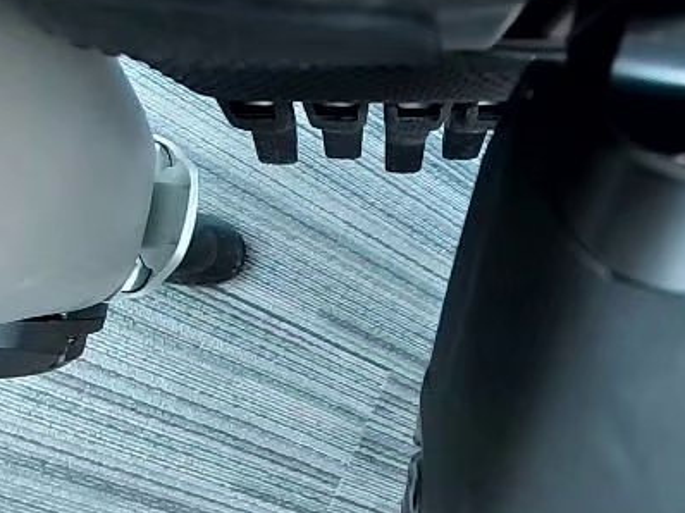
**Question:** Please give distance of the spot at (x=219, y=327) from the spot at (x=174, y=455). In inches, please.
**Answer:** ~4.9 inches.

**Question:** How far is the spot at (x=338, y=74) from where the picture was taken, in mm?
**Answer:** ~82 millimeters.

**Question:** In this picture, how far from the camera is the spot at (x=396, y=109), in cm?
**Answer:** ~13.1 centimeters.

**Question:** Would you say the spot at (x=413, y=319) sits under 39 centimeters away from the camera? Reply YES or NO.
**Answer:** NO.

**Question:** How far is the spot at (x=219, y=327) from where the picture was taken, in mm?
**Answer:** ~518 millimeters.

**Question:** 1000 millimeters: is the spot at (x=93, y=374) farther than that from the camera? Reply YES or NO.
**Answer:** NO.

